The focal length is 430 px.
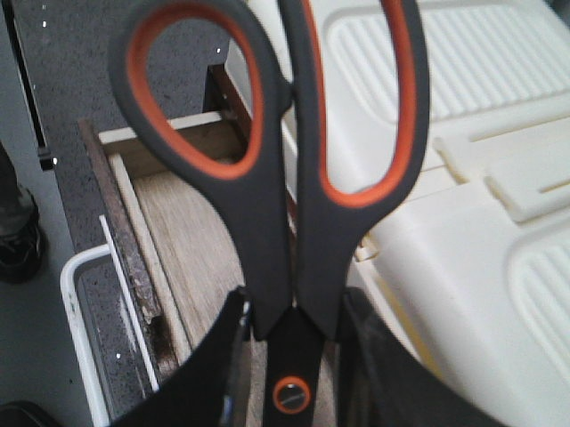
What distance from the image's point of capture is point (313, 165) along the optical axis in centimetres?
10.2

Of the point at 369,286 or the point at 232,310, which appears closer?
the point at 232,310

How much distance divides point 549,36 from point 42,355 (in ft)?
3.99

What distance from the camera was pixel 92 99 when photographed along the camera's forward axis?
0.52 m

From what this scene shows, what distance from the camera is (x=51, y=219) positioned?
4.192 feet

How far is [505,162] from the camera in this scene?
8.32 inches

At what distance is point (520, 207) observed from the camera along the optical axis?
0.20m

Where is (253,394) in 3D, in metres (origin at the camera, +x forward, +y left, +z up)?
(0.211, 0.017, -0.092)

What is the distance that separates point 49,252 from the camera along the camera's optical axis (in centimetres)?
122.7

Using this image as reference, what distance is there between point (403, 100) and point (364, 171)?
109 millimetres

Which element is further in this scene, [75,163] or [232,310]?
[75,163]

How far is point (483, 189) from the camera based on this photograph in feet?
0.65

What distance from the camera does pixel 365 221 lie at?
4.12 inches

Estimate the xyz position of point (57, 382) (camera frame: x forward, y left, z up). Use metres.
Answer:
(1.069, 0.561, -0.433)

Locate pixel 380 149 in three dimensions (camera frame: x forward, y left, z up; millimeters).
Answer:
(215, -45, 27)

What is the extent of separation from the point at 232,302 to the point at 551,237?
15.7 cm

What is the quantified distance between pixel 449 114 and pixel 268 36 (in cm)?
16.9

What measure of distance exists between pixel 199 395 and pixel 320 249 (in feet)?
0.15

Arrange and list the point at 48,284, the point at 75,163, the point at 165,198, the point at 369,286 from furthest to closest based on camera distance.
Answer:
the point at 48,284
the point at 75,163
the point at 165,198
the point at 369,286

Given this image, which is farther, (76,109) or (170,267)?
(76,109)

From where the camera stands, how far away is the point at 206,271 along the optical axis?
0.30 meters

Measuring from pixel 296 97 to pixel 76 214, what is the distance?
0.40 m

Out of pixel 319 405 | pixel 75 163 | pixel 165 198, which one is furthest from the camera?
pixel 75 163
